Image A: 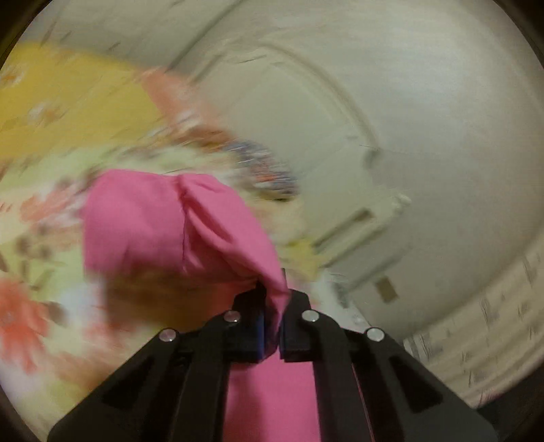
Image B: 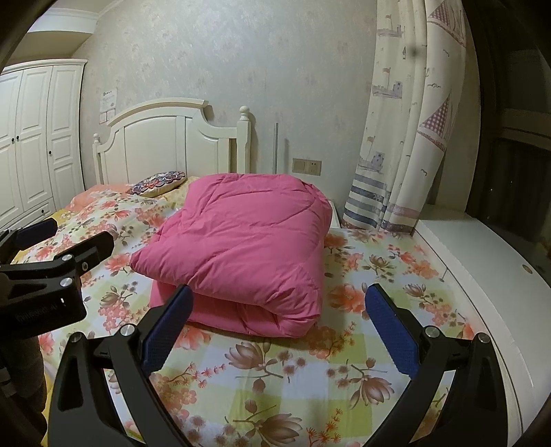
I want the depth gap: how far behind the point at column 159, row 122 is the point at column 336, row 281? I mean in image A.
0.373 m.
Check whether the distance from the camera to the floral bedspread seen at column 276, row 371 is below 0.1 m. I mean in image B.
No.
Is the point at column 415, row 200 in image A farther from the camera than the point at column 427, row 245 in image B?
Yes.
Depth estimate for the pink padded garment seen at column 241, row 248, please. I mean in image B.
0.259 m.
